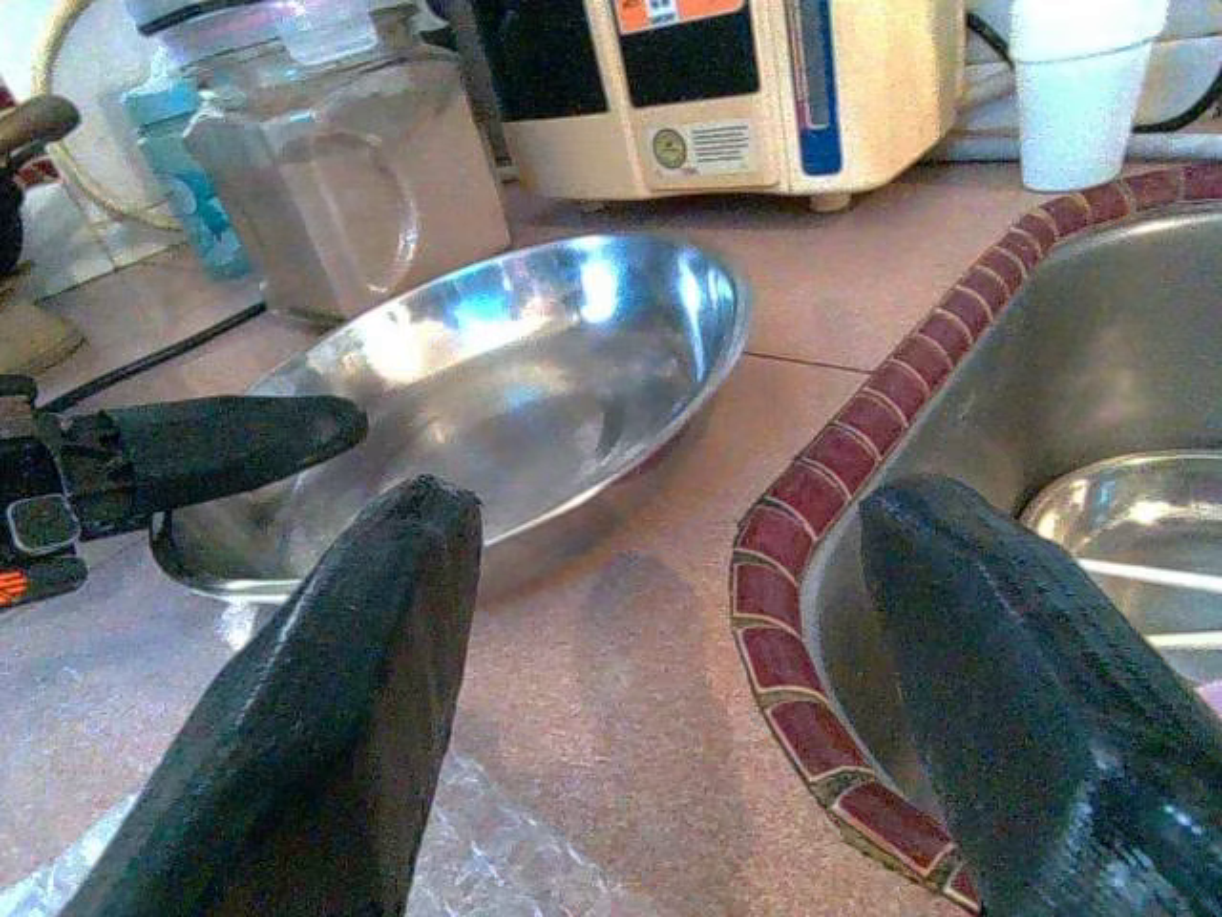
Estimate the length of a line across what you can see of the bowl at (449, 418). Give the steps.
True span ≈ 17.8 cm
Endpoints: (153, 550), (745, 287)
Span in pixels = √((745 - 153)² + (550 - 287)²) = 648 px
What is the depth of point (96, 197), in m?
0.642
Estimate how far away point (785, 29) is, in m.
0.307
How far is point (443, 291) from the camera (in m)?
0.294
